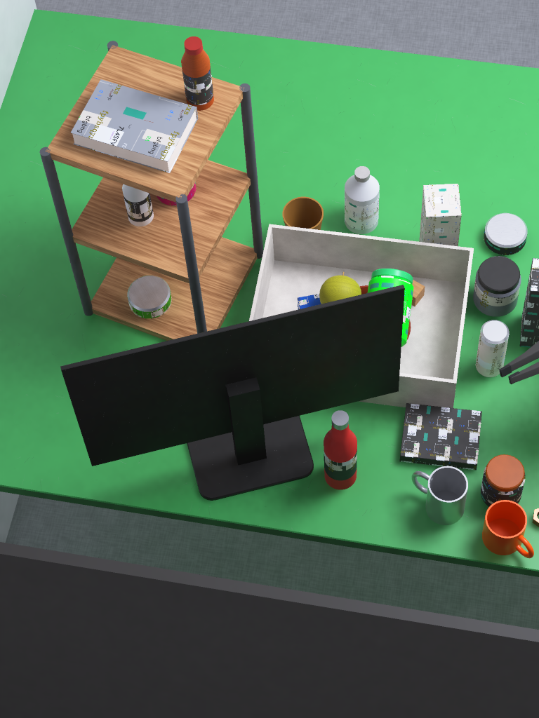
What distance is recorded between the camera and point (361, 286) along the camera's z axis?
307.3 centimetres

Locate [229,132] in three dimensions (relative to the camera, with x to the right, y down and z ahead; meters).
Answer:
(-0.084, -0.482, 3.341)

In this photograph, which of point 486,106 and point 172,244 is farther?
point 486,106

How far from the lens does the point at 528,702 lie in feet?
8.790

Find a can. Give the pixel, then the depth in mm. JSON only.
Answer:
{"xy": [505, 233], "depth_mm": 3142}

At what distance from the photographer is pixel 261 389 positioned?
276.8 centimetres

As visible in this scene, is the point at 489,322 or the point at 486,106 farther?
the point at 486,106

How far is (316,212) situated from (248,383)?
22.23 inches

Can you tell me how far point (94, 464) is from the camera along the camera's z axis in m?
2.851

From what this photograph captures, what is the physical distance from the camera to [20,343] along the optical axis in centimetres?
310.3

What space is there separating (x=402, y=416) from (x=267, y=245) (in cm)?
42.2

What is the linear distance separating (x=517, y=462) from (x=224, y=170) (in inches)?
30.29

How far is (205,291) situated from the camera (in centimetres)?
312.5

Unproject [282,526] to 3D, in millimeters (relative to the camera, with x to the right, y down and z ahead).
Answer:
(24, 308, 2886)

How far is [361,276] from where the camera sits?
123.79 inches

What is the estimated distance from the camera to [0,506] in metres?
3.830

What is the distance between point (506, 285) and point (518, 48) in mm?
1822

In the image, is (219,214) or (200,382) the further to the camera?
(219,214)

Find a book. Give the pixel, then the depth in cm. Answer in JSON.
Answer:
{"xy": [135, 125], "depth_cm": 265.6}
